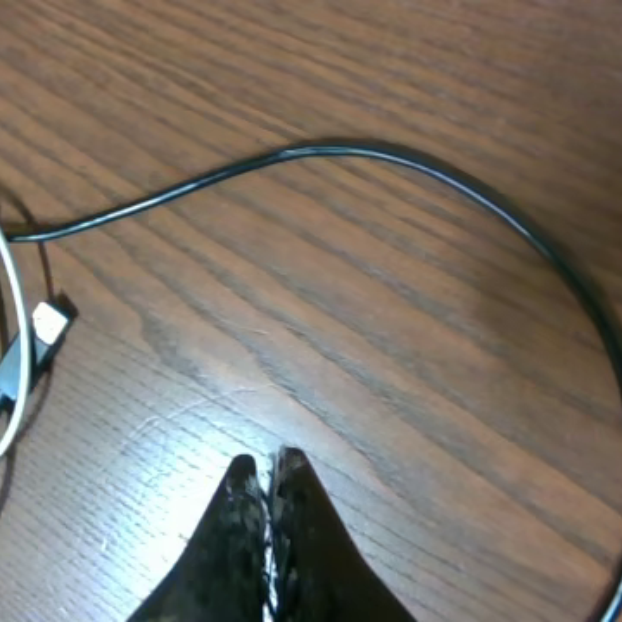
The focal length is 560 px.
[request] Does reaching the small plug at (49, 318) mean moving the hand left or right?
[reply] left
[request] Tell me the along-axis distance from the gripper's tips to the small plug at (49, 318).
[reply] 0.117 m
